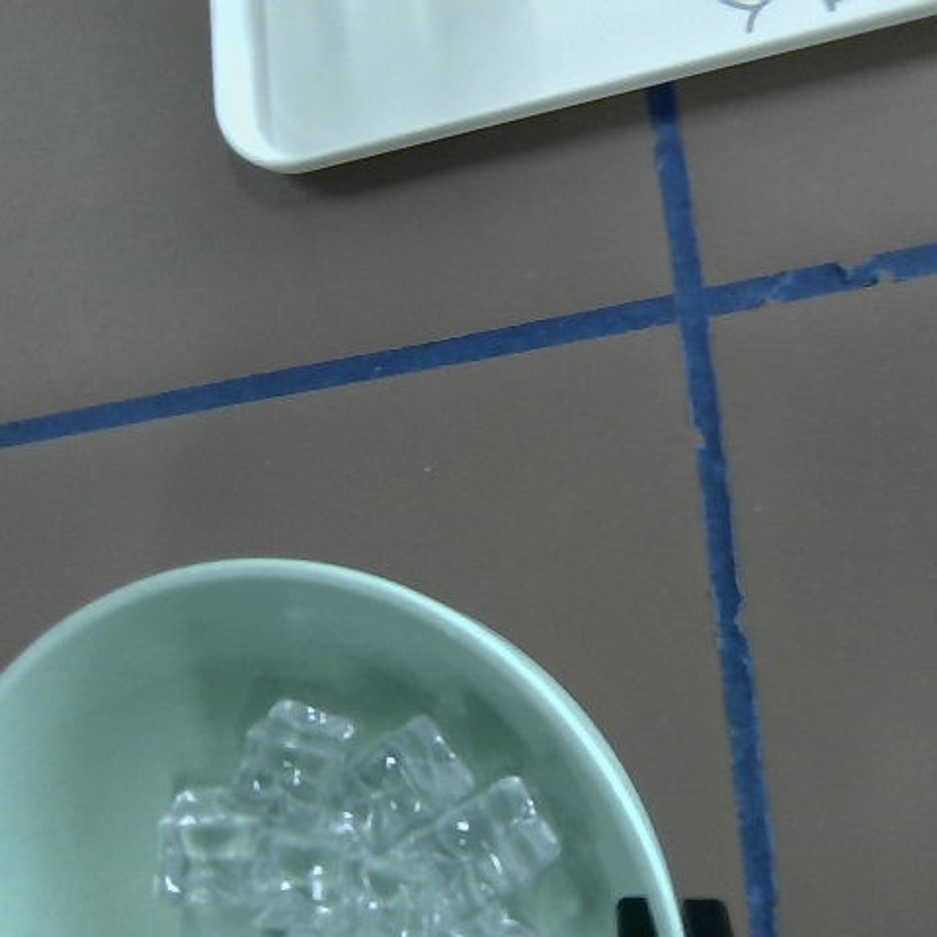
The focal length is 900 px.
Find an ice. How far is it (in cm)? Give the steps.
Location: (209, 834)
Opposite edges: (161, 843), (254, 850)
Span in pixels = √((254 − 161)² + (850 − 843)²) = 93 px
Actual span ≈ 2.1 cm
Distance from the camera = focal length × actual span / span in pixels = 900 × 2.1 / 93 = 20.3 cm
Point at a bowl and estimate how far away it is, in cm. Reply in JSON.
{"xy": [127, 707], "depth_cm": 20.1}
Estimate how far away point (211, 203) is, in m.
0.355
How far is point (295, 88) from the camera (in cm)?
34.7
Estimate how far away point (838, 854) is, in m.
0.273
